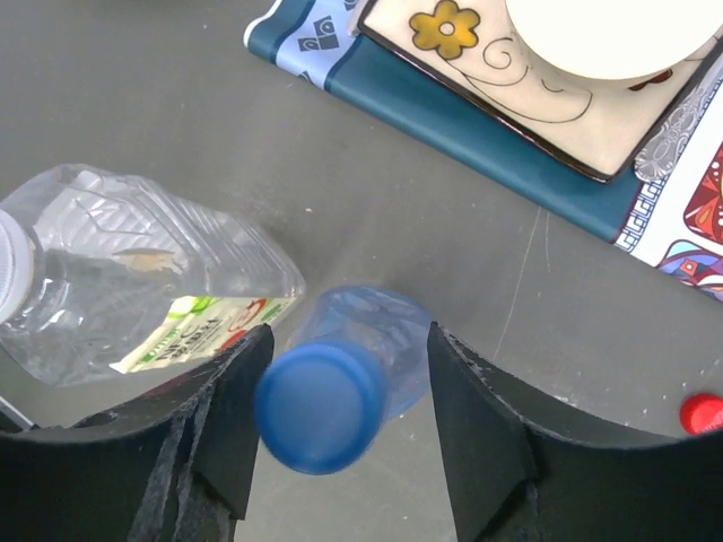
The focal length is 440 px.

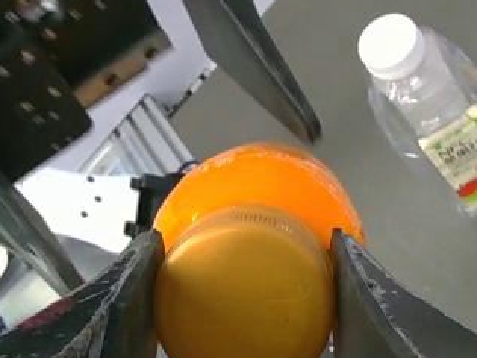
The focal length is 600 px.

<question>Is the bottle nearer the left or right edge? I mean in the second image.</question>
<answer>right</answer>
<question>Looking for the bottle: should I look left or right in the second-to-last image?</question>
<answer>left</answer>
